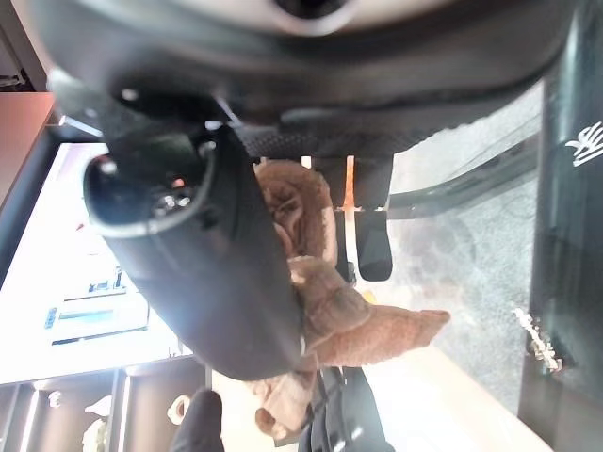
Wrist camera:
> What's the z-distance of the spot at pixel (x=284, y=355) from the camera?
about 3.4 in
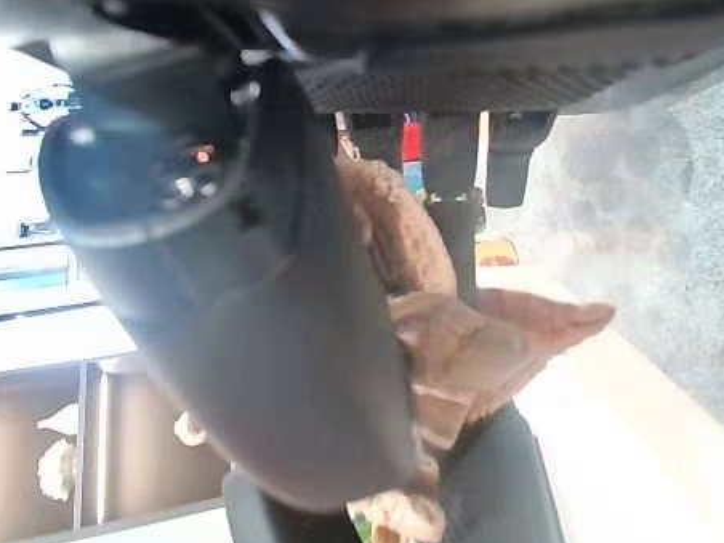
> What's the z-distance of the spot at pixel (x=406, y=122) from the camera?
about 4.3 in
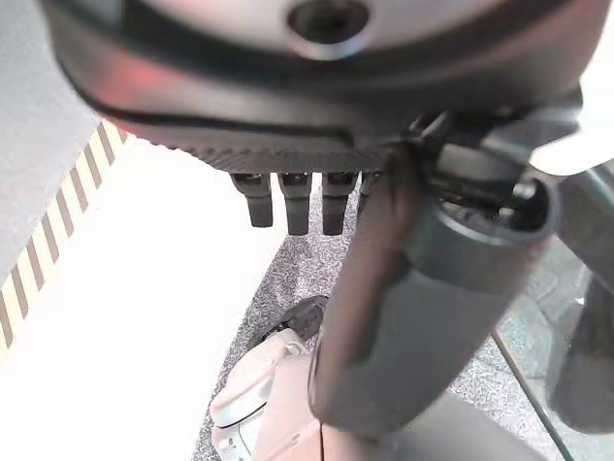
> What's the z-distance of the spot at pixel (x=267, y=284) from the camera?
about 24.7 in
